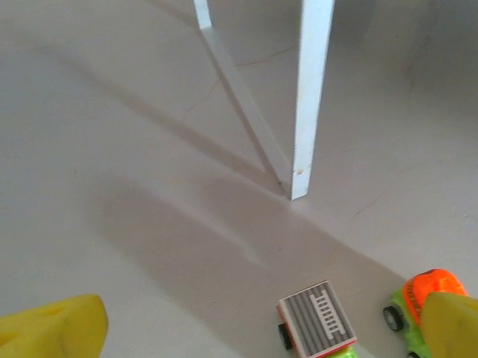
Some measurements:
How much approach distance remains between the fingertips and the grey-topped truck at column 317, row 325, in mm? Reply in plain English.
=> The forward distance from the fingertips along the gripper's pointing direction to the grey-topped truck at column 317, row 325 is 32 millimeters.
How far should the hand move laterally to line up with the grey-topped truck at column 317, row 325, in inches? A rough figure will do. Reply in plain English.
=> The left/right gap between the gripper fingers and the grey-topped truck at column 317, row 325 measures 1 inch right.
